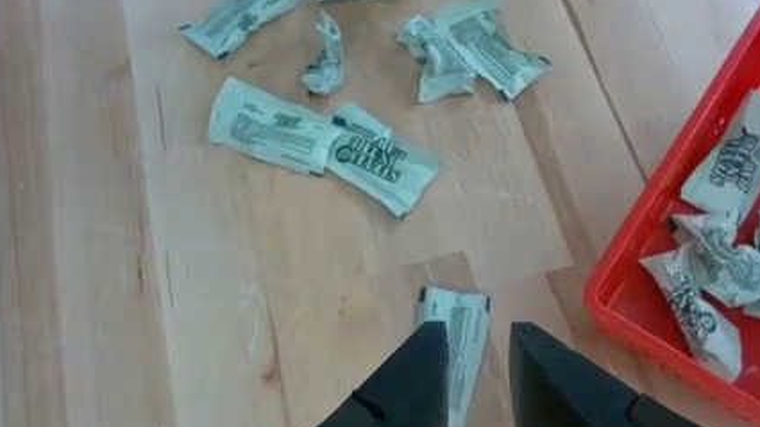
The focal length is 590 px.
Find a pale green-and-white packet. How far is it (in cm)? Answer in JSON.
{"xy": [281, 133], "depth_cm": 27.2}
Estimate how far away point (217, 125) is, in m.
0.275
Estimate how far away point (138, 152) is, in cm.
27.5
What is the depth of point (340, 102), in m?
0.281
